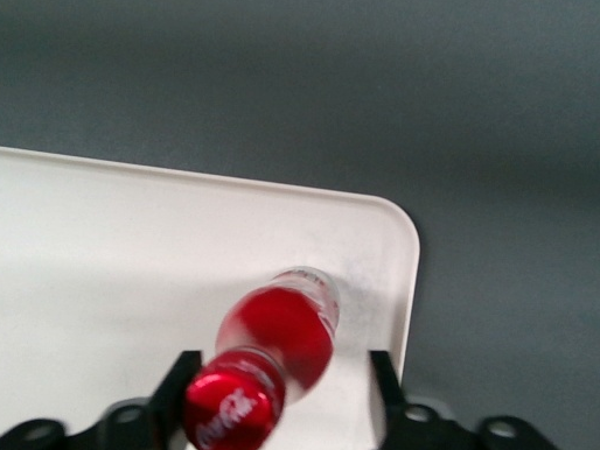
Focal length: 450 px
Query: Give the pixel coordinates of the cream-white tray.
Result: (69, 252)
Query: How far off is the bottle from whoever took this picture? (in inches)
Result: 7.3 inches.
